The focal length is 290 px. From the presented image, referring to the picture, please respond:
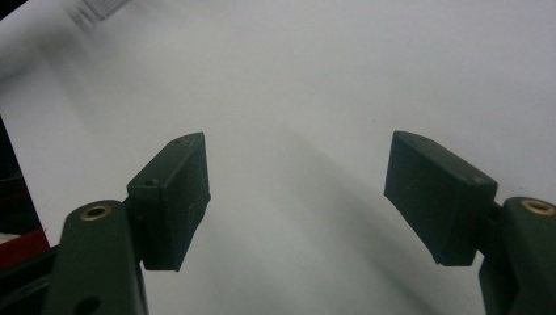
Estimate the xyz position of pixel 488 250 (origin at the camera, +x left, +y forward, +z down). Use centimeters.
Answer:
(-4.9, 6.6, 2.2)

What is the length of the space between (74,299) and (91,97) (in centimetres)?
25.6

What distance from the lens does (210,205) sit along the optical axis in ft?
0.539

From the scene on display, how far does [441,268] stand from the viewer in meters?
0.116

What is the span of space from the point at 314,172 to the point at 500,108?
0.098 metres

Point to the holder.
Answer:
(104, 11)

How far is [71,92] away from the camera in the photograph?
0.269m

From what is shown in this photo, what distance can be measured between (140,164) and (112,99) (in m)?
0.087

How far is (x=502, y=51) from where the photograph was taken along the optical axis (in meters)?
0.156

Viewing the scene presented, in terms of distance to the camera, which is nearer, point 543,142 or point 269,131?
point 543,142

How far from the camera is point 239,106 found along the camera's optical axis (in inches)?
7.69

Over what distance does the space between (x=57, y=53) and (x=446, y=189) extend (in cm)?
40.1

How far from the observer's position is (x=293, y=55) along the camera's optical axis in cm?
20.4

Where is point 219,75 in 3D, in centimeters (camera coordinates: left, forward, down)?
(4.4, 21.7, -6.2)

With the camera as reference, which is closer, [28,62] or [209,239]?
[209,239]

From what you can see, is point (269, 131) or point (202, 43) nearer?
point (269, 131)

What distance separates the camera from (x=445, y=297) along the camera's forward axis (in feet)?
0.365

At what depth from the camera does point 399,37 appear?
0.183 meters
